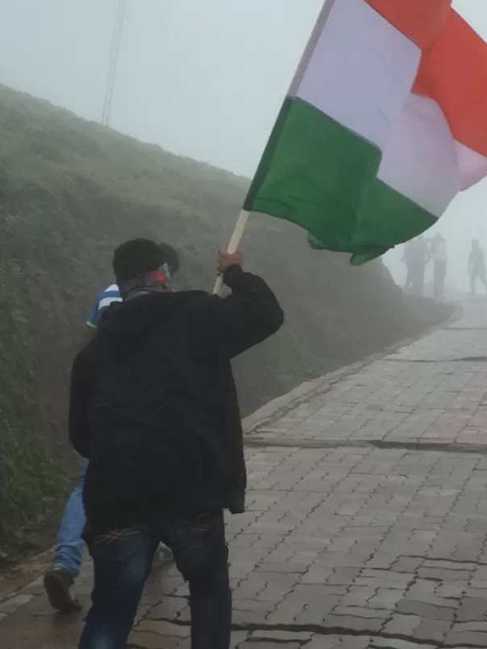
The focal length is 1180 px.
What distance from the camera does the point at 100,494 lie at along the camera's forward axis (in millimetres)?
4163

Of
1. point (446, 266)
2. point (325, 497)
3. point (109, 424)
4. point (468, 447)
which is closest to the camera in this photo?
point (109, 424)

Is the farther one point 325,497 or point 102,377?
point 325,497

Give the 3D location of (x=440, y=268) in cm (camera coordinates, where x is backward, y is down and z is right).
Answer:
(-2982, -143, 503)

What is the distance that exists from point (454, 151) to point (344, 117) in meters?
0.97

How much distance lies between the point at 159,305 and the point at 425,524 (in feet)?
12.1

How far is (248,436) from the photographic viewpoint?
10.4 metres

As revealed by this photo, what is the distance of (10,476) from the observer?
7347mm

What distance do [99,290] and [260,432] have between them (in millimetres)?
1891

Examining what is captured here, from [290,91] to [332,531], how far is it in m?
3.27

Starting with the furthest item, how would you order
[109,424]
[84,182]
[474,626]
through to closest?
[84,182] → [474,626] → [109,424]

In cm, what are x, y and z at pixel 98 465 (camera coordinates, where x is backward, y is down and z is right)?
(-417, 49, -50)

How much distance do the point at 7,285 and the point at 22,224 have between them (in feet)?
3.84

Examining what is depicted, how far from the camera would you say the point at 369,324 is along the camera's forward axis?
18.4 meters

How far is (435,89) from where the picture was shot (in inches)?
230

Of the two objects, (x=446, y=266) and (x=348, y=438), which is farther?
(x=446, y=266)

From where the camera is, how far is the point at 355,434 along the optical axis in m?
10.3

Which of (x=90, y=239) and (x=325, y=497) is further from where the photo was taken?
(x=90, y=239)

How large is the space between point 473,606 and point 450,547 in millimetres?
1008

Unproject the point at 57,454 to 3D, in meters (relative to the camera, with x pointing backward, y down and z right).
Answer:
(-8.10, 0.87, -1.25)

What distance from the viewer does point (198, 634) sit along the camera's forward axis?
444 centimetres

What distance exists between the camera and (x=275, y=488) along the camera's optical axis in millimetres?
8416

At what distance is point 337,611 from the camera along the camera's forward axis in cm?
579
